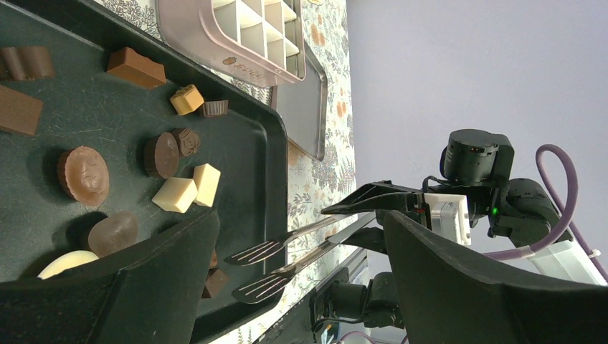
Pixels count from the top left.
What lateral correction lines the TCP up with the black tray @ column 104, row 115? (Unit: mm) 139 mm to the left, roughly.
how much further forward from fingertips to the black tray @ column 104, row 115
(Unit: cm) Around 8.8 cm forward.
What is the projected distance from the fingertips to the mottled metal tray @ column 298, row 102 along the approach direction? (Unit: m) 0.338 m forward.
